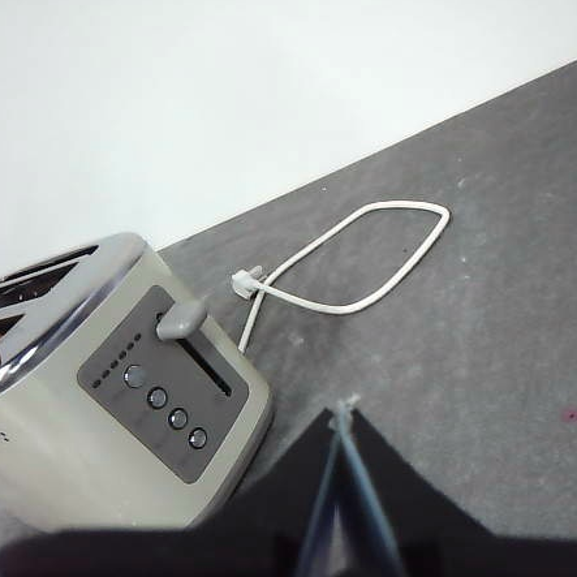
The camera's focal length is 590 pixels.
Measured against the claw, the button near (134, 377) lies left.
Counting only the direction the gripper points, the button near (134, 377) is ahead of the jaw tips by 20.1cm.
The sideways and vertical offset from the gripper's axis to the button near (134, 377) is 13.0cm left and 9.6cm down.
